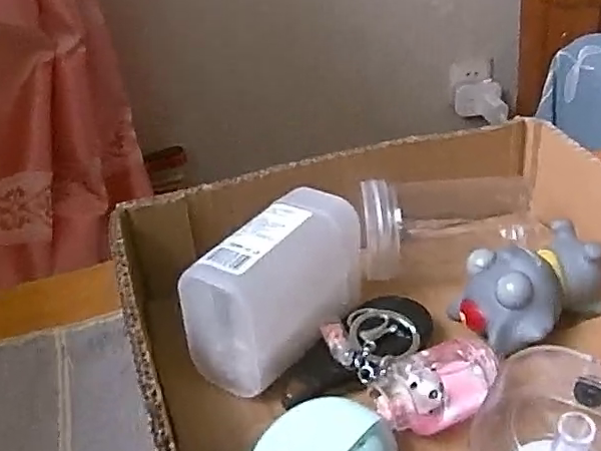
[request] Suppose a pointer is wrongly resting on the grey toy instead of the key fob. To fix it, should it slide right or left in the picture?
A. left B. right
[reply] A.
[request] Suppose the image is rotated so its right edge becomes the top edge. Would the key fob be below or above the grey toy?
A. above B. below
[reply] B.
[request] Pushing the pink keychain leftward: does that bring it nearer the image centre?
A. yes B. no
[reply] A.
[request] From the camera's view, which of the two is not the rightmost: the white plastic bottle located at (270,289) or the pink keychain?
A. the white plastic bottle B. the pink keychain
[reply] A.
